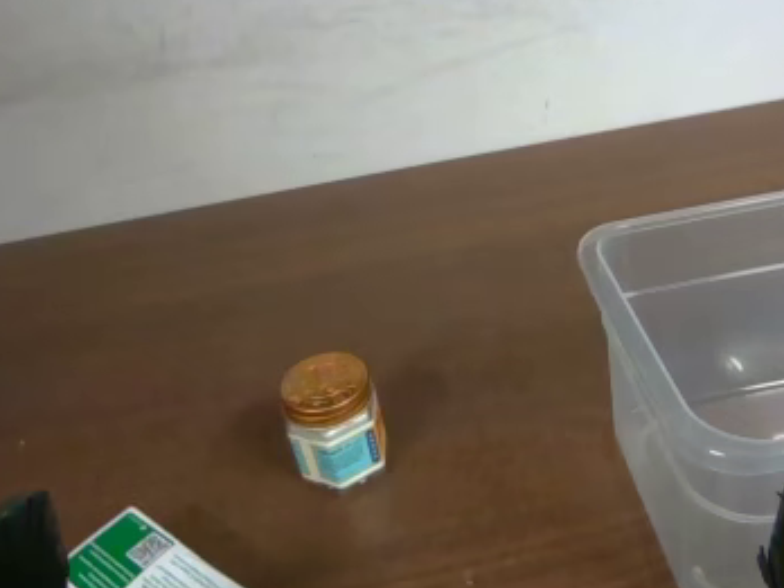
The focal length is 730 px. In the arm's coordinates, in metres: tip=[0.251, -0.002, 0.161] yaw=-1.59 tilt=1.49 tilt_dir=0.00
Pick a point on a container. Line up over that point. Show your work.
Container: pixel (327, 390)
Spot straight below the gripper: below the image
Offset right in the image ≈ -0.061 m
Offset up in the image ≈ 0.178 m
Image right, in the arm's axes = (cos(yaw), sin(yaw)) = (cos(-1.59), sin(-1.59)) = (-0.019, -1.000)
Image up, in the arm's axes = (-sin(yaw), cos(yaw)) = (1.000, -0.019)
Move = offset right × image right + offset up × image up = -0.061 × (-0.019, -1.000) + 0.178 × (1.000, -0.019) = (0.179, 0.058) m
Target = tip + move = (0.251, -0.002) + (0.179, 0.058) = (0.430, 0.056) m
Distance to move = √(0.179² + 0.058²) = 0.188 m
Lined up already (within 0.02 m)? 0.188 ≥ 0.02, so no
